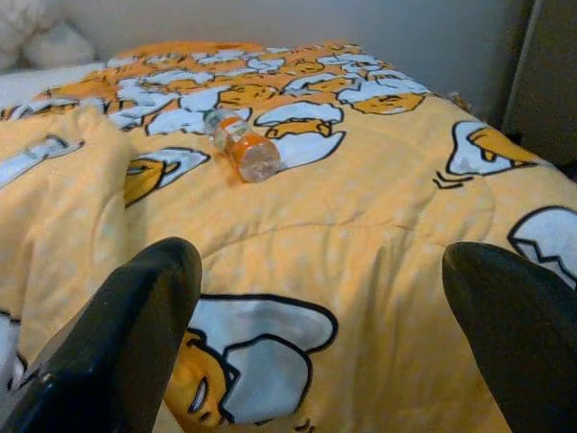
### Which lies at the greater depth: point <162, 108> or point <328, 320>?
point <162, 108>

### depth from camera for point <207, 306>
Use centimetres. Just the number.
34.7

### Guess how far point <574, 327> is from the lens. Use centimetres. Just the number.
6.2

